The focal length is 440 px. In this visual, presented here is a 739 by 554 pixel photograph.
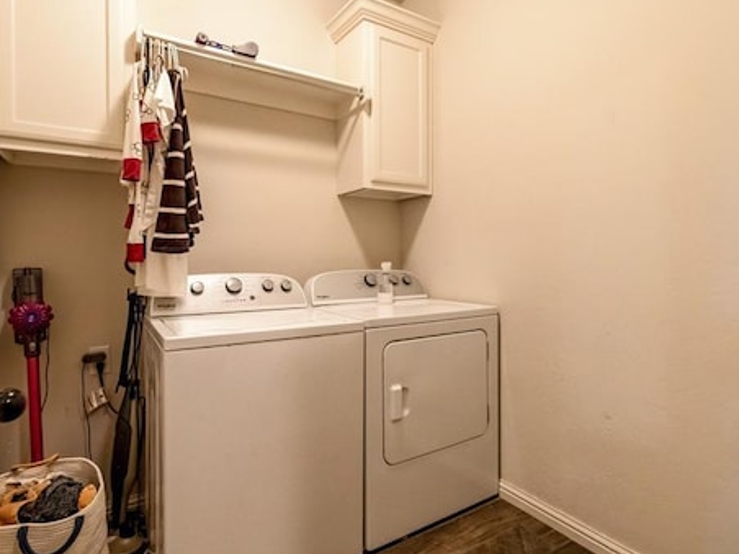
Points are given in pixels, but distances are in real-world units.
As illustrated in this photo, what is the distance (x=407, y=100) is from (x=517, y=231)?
94 centimetres

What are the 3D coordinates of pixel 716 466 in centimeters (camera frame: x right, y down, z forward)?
(107, 58, 131)

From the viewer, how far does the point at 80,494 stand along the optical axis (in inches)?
54.6

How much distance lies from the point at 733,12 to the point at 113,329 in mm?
2475

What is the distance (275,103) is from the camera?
223cm

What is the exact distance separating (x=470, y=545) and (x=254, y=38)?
8.19ft

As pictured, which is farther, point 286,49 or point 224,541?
point 286,49

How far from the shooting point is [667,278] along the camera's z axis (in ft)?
4.67

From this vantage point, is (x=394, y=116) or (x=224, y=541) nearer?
(x=224, y=541)

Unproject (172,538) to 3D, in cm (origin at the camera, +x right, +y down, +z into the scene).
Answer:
(-57, 76, 129)

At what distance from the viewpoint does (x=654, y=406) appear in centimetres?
146

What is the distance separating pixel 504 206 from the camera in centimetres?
199

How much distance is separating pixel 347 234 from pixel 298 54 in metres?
0.98

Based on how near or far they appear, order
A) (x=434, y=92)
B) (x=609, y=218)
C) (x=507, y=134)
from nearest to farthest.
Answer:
(x=609, y=218), (x=507, y=134), (x=434, y=92)

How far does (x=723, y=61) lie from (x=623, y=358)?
0.99 meters

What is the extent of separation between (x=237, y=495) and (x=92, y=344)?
3.23 ft

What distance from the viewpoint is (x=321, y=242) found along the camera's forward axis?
2420 millimetres

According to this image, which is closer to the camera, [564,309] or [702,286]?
[702,286]

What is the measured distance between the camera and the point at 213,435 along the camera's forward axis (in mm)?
1339

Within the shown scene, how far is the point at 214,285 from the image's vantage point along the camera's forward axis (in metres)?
1.83

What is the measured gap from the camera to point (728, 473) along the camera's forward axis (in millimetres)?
1289

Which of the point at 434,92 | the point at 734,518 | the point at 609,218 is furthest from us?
the point at 434,92

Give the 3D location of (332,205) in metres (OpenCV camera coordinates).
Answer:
(-0.20, -0.40, 2.46)
